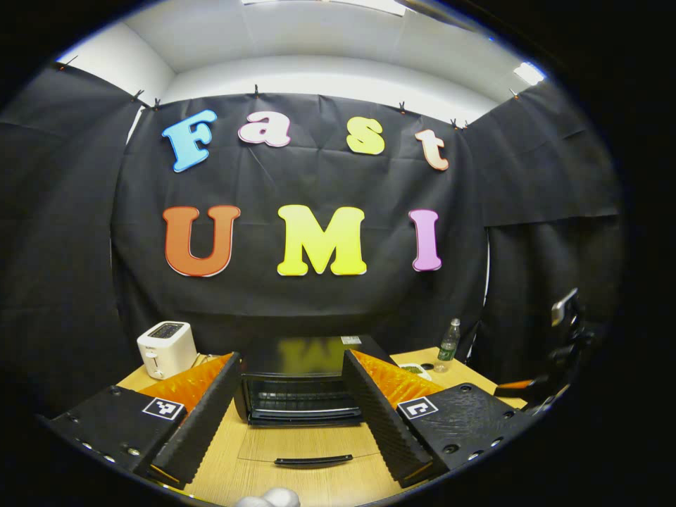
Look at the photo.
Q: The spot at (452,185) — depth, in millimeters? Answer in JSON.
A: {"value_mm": 932}
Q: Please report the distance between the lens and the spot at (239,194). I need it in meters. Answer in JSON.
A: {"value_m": 0.726}
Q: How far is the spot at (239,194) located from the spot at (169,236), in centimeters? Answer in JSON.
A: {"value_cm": 31.8}
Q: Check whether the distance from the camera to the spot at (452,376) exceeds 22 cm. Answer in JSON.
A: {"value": true}
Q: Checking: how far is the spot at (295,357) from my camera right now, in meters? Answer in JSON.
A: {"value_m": 0.423}
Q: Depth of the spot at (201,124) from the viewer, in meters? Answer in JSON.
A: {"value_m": 0.668}
